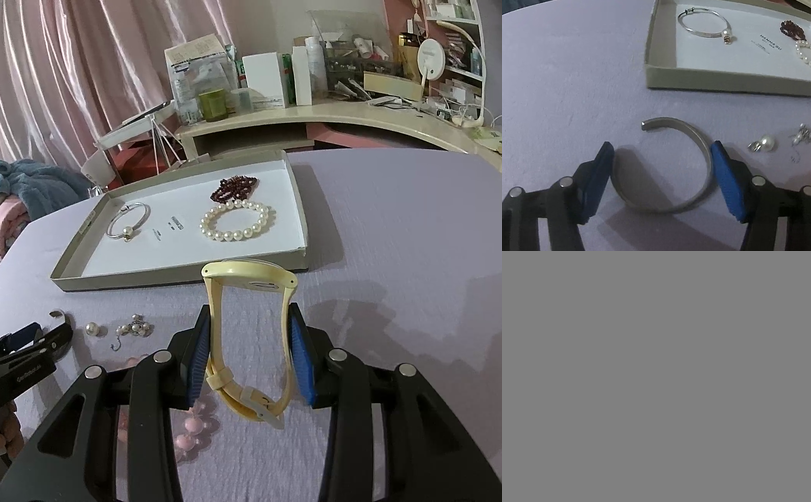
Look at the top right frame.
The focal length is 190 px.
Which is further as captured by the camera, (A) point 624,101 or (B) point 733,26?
(B) point 733,26

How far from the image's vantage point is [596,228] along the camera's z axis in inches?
4.00

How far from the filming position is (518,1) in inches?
20.90

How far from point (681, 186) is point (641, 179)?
0.087 ft

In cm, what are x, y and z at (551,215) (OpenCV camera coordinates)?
(-3.9, 3.5, 5.5)

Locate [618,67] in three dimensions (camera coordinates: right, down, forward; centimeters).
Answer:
(-3.7, -5.5, 17.0)

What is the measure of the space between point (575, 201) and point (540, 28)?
0.289 meters

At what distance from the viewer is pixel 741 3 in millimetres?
225

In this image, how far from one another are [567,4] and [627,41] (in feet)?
0.680

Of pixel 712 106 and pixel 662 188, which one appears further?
pixel 712 106

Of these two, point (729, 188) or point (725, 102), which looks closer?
point (729, 188)

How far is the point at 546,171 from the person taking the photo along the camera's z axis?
120 millimetres

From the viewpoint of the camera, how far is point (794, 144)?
12.3 centimetres

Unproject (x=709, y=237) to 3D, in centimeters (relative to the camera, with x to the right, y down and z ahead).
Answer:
(3.2, 7.1, 9.7)

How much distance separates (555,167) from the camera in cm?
12.2

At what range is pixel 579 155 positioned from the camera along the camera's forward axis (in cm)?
12.7

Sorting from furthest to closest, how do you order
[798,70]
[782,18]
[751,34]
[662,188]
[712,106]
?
[782,18] > [751,34] > [798,70] > [712,106] > [662,188]

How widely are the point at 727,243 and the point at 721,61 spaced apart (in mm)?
163

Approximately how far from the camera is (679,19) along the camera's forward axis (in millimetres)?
214

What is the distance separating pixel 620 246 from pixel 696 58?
17.3 cm

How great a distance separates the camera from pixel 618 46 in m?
0.188

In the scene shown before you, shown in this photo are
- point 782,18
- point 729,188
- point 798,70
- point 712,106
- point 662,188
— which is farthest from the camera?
point 782,18

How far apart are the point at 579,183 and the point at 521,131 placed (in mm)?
110
